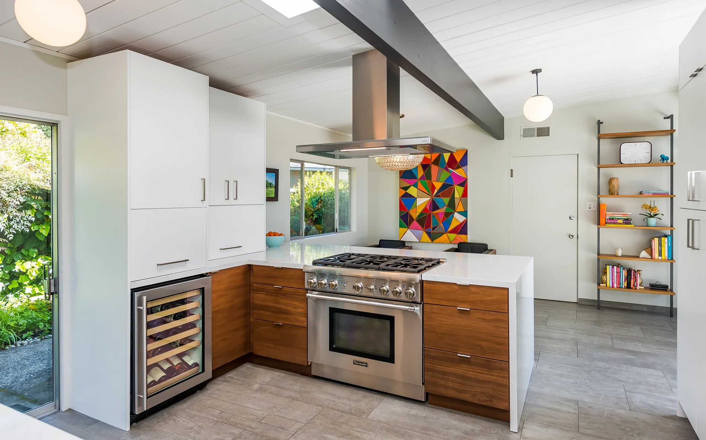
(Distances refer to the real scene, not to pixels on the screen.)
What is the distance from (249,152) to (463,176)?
3.71 m

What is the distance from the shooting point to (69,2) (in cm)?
139

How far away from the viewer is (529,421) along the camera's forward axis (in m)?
2.44

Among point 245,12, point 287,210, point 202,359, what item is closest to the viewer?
point 245,12

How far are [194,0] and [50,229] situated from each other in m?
1.71

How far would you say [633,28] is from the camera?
3.06m

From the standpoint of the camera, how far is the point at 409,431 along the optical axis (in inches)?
91.8

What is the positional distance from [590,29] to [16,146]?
13.0 ft

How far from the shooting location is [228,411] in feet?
8.41

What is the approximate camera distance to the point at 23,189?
242 centimetres

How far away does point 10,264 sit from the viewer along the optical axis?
2.37m

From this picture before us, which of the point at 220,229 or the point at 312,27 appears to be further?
the point at 220,229

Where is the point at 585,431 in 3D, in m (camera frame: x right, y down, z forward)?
(1.35, 1.23, 2.33)

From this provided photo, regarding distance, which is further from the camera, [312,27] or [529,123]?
[529,123]

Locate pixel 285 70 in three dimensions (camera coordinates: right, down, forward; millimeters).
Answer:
(-527, -1170, 3131)

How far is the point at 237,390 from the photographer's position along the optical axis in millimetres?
2857

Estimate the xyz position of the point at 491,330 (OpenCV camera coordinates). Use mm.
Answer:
(815, 655, 2367)

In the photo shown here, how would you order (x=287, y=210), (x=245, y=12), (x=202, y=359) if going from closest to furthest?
(x=245, y=12)
(x=202, y=359)
(x=287, y=210)

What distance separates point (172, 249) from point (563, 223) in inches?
193

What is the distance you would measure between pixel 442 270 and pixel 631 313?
3.66 m

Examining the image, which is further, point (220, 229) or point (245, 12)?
point (220, 229)

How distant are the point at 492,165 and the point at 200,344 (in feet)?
15.2

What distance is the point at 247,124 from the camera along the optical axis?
10.8 ft
